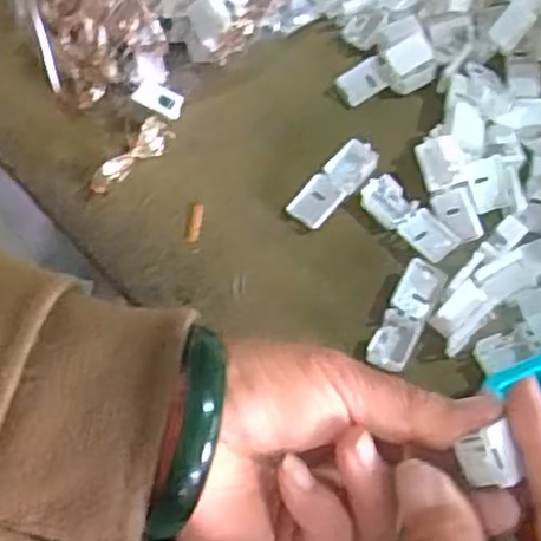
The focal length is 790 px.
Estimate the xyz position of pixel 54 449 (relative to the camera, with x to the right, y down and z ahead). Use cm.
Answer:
(-6.8, 5.6, 25.2)

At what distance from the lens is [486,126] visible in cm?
41.7

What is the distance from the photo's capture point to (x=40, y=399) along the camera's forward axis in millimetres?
255

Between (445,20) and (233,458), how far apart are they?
0.980ft

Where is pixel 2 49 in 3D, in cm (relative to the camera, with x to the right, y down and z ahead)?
(-16.4, -13.6, 48.0)

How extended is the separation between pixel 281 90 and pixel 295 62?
0.93 inches

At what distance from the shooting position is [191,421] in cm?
25.8

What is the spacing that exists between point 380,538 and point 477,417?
56 millimetres

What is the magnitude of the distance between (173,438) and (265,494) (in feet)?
0.14

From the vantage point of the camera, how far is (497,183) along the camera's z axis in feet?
1.32

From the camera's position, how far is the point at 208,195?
1.390 feet

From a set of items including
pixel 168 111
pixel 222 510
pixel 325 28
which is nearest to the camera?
pixel 222 510

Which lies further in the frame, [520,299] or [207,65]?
[207,65]

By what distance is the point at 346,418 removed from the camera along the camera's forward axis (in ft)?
0.86

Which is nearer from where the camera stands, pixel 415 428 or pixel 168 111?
pixel 415 428

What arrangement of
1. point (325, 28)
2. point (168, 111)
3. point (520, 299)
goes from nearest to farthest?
1. point (520, 299)
2. point (168, 111)
3. point (325, 28)

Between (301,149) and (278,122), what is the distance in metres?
0.02

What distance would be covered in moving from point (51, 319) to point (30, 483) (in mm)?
52

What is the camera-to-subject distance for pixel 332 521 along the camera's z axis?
26.6 centimetres

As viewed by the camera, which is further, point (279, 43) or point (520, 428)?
point (279, 43)

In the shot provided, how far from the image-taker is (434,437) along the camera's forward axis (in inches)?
10.41

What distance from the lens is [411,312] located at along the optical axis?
38.1cm

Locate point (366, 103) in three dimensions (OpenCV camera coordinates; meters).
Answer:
(0.055, -0.095, 0.446)
